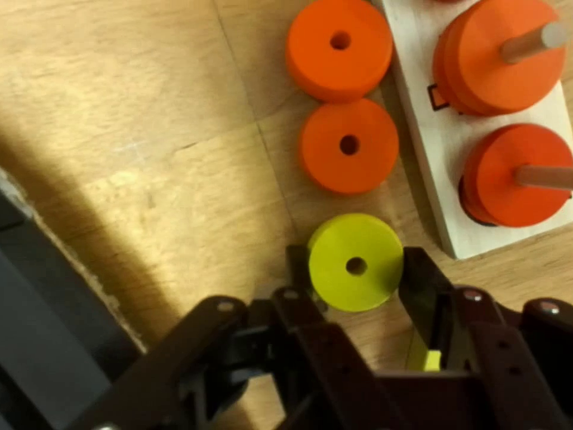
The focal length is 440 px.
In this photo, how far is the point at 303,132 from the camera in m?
0.161

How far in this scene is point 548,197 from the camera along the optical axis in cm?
15.5

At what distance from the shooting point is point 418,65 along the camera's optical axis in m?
0.158

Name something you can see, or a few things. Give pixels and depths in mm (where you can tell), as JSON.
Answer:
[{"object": "wooden platform", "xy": [439, 150], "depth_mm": 162}, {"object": "yellow ring", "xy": [336, 254]}]

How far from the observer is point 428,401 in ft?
0.290

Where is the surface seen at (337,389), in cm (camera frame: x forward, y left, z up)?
(8.1, -0.9, -3.2)

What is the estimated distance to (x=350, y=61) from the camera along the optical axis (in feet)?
0.498

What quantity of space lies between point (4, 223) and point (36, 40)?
7.6 centimetres

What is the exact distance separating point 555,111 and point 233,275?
135mm

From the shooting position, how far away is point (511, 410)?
0.248 feet

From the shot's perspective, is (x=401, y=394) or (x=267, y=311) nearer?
(x=401, y=394)

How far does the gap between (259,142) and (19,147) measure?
91 mm

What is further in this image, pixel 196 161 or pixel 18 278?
pixel 196 161

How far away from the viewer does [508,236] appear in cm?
16.8

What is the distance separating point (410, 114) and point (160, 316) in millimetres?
126

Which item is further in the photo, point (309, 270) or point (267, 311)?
point (309, 270)

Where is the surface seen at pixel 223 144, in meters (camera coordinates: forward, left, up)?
(0.169, 0.024, 0.027)

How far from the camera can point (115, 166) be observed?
16.8 centimetres
